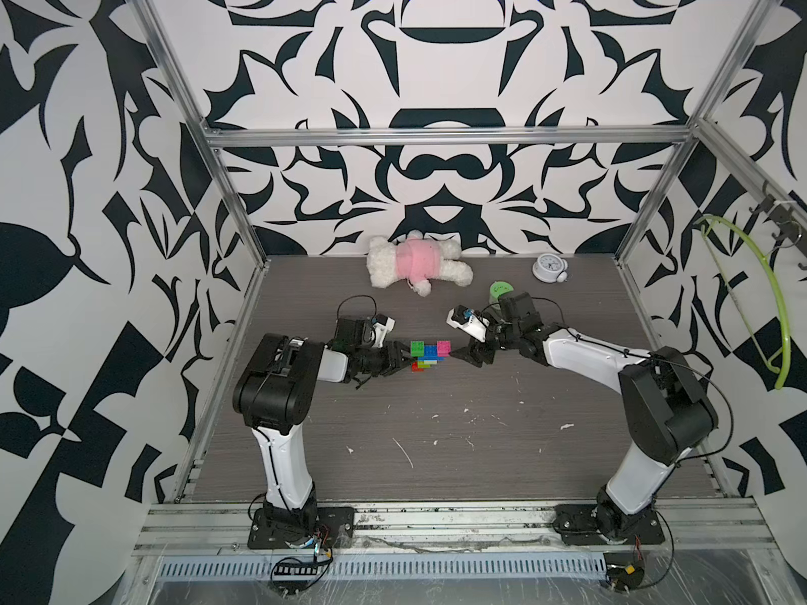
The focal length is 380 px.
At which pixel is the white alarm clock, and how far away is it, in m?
(549, 267), 1.160 m
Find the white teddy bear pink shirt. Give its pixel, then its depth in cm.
(417, 259), 109.5 cm
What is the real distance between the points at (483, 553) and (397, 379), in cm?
40.3
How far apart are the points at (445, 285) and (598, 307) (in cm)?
45.6
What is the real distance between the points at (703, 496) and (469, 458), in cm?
48.9
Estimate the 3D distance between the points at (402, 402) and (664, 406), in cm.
58.0
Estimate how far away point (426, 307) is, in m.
1.11
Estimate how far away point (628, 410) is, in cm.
51.7
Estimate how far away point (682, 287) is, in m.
1.00
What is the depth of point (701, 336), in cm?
94.3
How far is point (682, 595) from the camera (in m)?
0.69
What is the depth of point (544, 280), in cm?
115.9
